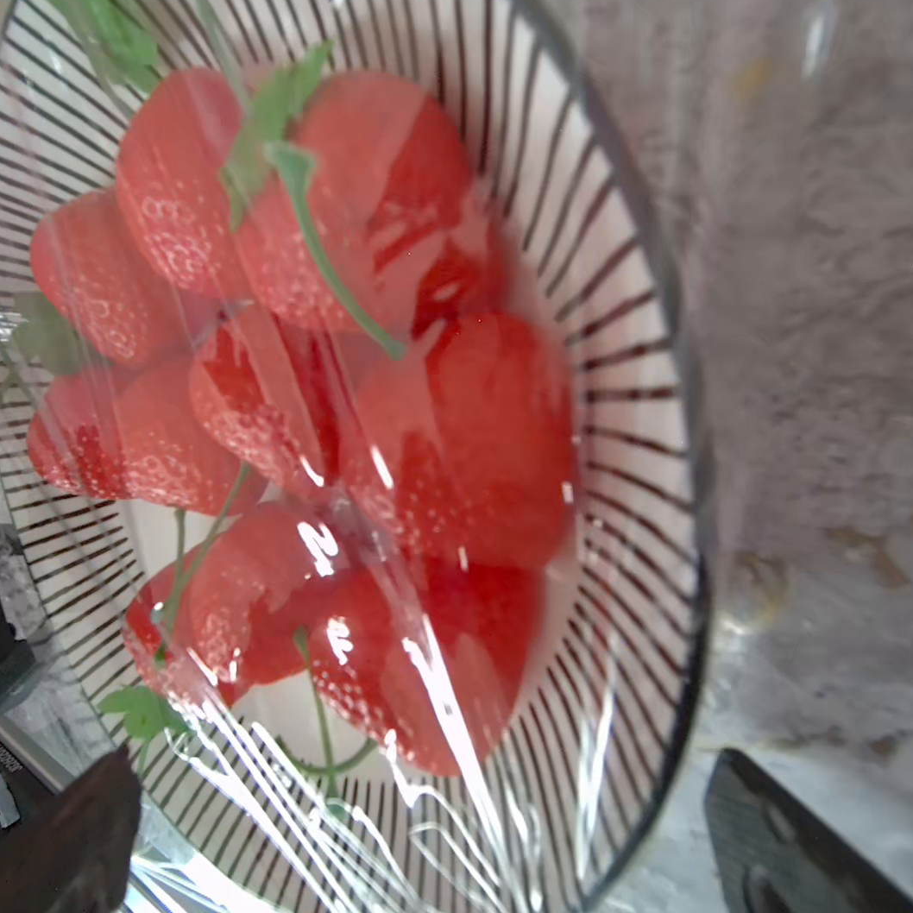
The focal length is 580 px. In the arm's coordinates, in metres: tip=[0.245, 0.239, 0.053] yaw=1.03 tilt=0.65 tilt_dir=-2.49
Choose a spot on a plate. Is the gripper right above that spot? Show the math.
Plate: at (358, 865)
Where the gripper would land: (532, 654)
Offset right in the image: about -0.026 m
Offset up in the image: about -0.045 m
Image right, in the arm's axes = (cos(yaw), sin(yaw)) = (cos(1.03), sin(1.03)) = (0.515, 0.857)
Image up, in the arm's axes = (-sin(yaw), cos(yaw)) = (-0.857, 0.515)
Move = offset right * image right + offset up * image up = -0.026 * (0.515, 0.857) + (-0.045) * (-0.857, 0.515) = (0.025, -0.045) m
Target = tip + move = (0.245, 0.239) + (0.025, -0.045) = (0.270, 0.194) m
Distance to move = sqrt(0.025^2 + (-0.045)^2) = 0.051 m
Lined up (within 0.02 m)? 0.051 >= 0.02, so no
